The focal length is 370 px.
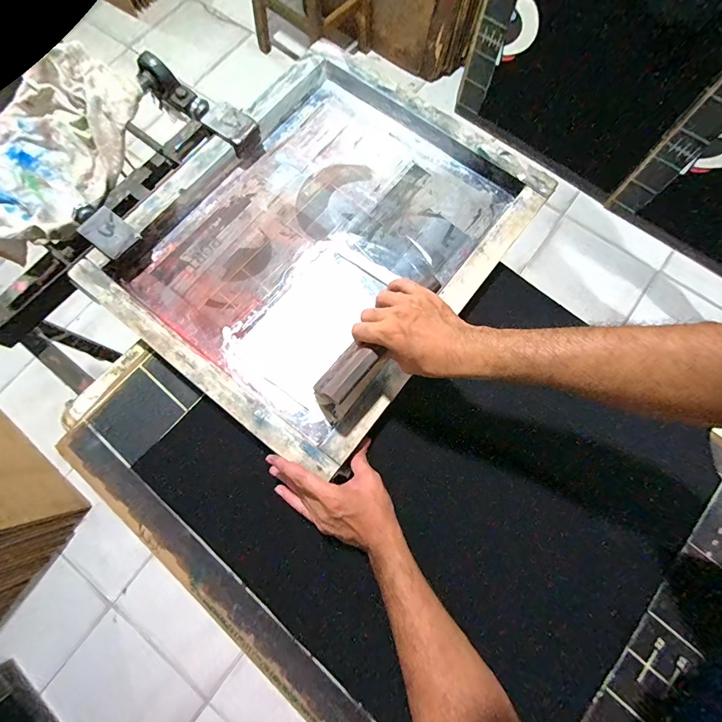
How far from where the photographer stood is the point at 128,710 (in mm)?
1095

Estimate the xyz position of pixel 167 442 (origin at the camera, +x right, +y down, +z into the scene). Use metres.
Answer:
(-0.259, 0.109, 0.496)

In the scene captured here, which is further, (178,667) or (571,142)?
(571,142)

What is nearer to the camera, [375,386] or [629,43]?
[375,386]

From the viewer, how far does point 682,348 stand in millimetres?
284

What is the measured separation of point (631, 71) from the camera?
3.655ft

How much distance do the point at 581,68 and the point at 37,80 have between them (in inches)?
57.18

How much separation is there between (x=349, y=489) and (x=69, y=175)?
2.225 ft

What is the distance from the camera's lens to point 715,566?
45.6 cm

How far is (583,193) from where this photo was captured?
1.457m

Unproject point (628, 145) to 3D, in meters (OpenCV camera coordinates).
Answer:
(0.913, -0.737, 1.264)

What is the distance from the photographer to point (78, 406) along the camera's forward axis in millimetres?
517

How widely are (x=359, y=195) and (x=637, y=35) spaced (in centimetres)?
112.5

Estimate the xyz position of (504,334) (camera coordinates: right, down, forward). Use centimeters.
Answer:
(13.9, -2.6, 35.8)

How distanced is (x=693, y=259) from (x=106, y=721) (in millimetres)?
2446

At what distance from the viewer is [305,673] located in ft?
1.416

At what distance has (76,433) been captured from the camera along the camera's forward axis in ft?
1.629

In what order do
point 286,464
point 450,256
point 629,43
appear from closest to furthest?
point 286,464 → point 450,256 → point 629,43

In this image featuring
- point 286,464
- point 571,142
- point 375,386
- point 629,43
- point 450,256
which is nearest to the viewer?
point 286,464

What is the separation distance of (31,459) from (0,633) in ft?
1.697

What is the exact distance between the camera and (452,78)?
5.240 ft

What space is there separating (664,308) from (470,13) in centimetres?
133.0
